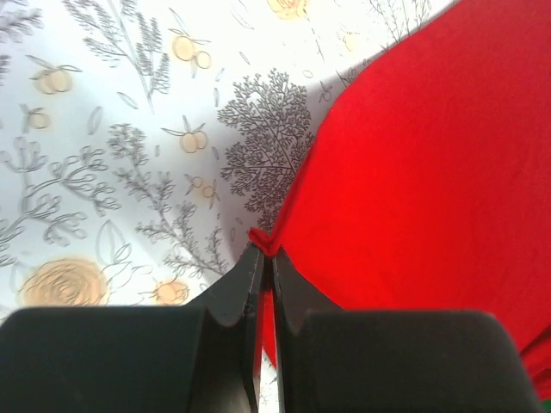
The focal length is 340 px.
Need depth of the point at 151,227 from the camera.
1. 0.189 meters
2. 0.066 meters
3. 0.112 meters
1
camera-to-point at 420,172 minus camera-to-point at 187,311?
1. 0.141 meters
2. 0.092 meters
3. 0.332 meters
4. 0.216 meters
4
Does the point at 441,127 sit beyond the 0.39 meters mark from the camera?
1. Yes
2. No
2
Determine whether the point at 63,278 is located at a distance greater than 0.3 meters from the camera.
1. No
2. Yes
1
